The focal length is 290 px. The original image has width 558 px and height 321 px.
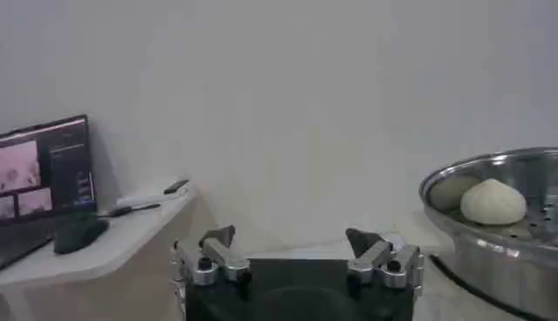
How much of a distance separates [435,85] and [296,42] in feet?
1.044

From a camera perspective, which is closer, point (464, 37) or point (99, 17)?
point (464, 37)

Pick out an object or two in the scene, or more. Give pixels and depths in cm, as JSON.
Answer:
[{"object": "monitor", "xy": [44, 180], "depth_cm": 75.9}]

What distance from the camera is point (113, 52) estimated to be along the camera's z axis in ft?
2.345

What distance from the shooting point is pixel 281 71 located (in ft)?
2.178

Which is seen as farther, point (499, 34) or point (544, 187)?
point (499, 34)

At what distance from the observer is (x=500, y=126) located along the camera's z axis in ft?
2.009

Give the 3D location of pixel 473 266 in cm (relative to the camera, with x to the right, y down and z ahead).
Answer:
(18.7, 9.8, 27.5)

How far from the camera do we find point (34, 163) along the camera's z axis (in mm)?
767

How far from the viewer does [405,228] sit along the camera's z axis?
13.47 inches

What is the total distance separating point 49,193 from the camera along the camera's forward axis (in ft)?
2.468

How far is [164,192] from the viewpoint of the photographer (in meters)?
0.693

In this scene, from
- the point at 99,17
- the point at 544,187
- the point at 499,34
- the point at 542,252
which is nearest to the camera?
the point at 542,252

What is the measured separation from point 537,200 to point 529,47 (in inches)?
13.67

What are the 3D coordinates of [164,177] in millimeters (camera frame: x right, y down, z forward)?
(-307, 35, 764)

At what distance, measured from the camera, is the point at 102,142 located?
76.7cm

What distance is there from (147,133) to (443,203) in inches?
26.86

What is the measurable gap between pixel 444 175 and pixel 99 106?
80.3 cm
